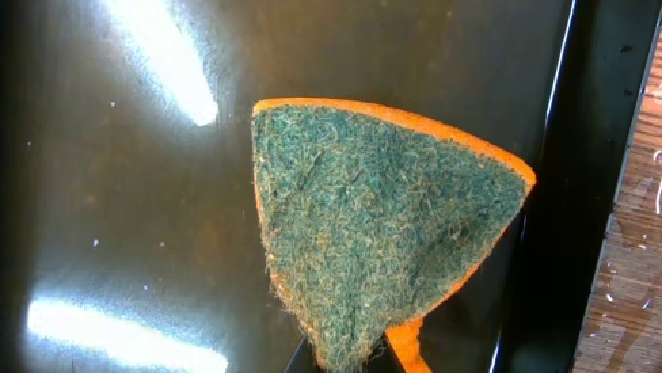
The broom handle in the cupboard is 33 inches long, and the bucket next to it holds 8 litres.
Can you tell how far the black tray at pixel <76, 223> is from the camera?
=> Close to 0.147 metres.
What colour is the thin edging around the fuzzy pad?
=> The edging is bright orange.
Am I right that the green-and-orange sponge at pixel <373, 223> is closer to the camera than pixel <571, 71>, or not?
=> yes
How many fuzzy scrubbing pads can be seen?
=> There is one fuzzy scrubbing pad.
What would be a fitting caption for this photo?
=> A gripper holds a worn scouring pad above a dark, shiny tray.
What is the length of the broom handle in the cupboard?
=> 33 inches
